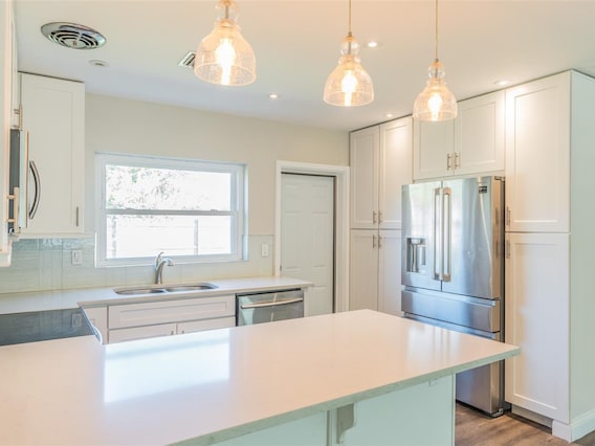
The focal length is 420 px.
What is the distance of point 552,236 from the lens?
8.89 ft

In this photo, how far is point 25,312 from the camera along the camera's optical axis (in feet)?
7.80

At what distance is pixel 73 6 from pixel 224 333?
5.37 feet

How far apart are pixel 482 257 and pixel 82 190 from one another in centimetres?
283

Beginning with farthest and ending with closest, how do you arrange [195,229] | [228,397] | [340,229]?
[340,229], [195,229], [228,397]

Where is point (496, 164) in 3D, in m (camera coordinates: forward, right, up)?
(3.07, 1.46, 0.43)

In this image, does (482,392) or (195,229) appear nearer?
(482,392)

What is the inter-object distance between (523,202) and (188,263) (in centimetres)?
268

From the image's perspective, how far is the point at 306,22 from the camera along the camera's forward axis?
6.86 ft

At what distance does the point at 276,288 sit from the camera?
11.2ft

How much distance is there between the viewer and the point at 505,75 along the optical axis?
2.76 meters

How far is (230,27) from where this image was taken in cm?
130

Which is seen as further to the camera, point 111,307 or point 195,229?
point 195,229

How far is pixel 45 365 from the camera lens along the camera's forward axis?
1.44 metres

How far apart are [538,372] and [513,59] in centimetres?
203

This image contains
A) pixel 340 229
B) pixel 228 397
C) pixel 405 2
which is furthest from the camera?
pixel 340 229

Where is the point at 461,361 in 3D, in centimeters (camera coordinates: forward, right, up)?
(145, 57, -48)

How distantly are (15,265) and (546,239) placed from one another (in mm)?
3654

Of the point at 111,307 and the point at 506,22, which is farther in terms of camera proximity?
the point at 111,307

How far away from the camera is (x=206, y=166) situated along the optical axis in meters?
3.90

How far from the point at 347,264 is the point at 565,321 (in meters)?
2.19

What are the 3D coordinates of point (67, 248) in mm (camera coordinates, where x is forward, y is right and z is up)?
(3253, -1727, -193)

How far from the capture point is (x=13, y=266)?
3.07 meters
